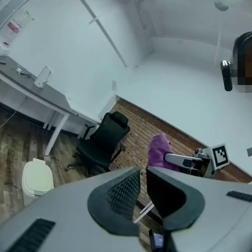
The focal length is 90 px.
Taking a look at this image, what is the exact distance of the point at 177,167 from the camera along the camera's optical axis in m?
0.211

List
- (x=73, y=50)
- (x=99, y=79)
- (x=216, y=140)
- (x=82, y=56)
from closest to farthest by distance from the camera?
(x=216, y=140) < (x=73, y=50) < (x=82, y=56) < (x=99, y=79)

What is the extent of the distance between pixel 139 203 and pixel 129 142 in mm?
1073

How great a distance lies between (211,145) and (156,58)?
2.323m

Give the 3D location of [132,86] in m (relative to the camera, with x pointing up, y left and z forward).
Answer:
(0.892, -0.138, 1.961)

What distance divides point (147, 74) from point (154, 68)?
22.4 cm

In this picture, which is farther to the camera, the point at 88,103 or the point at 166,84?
the point at 88,103

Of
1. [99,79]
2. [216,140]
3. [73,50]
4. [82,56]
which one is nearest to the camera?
[216,140]

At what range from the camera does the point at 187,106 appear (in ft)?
4.026

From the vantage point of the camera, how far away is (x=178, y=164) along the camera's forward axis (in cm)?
20.3

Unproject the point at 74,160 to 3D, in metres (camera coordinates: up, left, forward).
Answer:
(-0.573, 0.885, 1.458)

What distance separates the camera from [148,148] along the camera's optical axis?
4.905 feet

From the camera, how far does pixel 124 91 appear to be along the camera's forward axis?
2.029 m

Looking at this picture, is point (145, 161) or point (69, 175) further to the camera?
point (145, 161)

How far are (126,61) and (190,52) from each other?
1480 mm

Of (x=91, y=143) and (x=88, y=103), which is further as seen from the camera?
(x=88, y=103)

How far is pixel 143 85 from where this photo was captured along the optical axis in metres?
1.820

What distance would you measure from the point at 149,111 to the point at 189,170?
143.9 cm

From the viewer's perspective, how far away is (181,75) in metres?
1.446

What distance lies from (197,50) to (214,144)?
1.886 m

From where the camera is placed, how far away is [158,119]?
1554mm

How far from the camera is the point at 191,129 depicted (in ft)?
3.656

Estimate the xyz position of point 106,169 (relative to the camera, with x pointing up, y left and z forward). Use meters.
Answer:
(-0.827, 0.382, 1.698)
